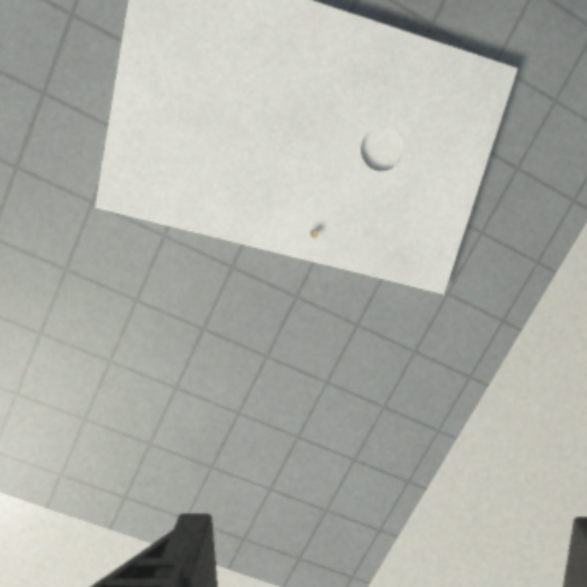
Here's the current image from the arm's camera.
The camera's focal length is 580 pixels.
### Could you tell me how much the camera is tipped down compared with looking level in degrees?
76°

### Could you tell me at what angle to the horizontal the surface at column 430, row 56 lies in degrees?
0°

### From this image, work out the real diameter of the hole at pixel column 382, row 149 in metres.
0.024 metres

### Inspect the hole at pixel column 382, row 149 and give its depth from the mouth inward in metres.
0.005 metres

